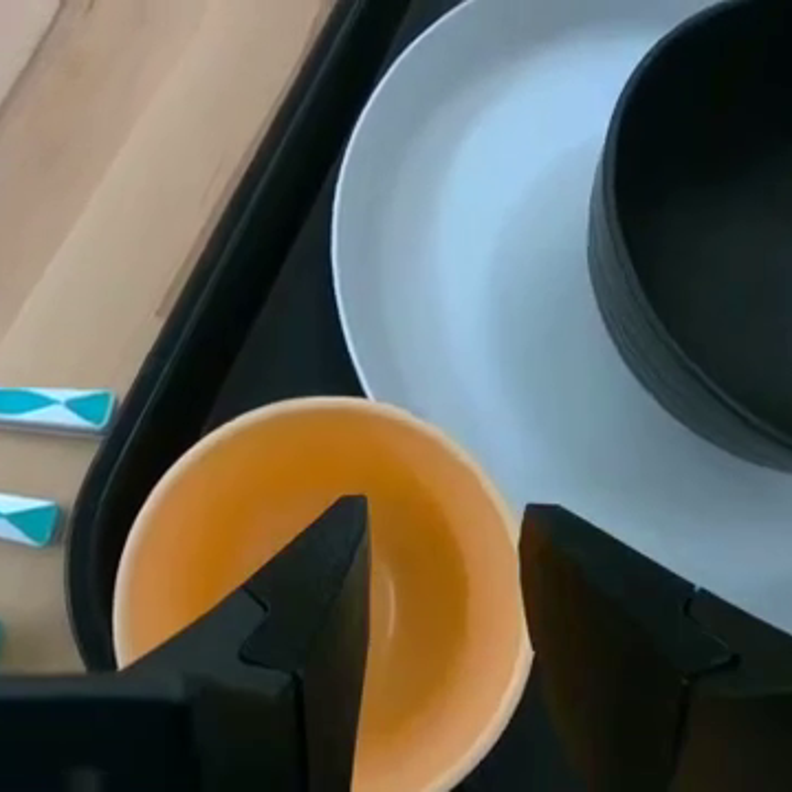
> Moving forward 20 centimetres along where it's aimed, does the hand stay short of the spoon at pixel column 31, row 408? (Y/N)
N.
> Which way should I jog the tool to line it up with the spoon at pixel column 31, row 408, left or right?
left
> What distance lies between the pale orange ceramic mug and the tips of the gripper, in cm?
6.6
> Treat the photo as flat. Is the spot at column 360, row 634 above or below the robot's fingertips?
Below.
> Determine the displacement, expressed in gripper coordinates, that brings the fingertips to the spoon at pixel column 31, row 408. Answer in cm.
12.6 left / 2.6 down / 12.1 forward
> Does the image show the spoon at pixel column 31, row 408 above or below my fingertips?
Above.
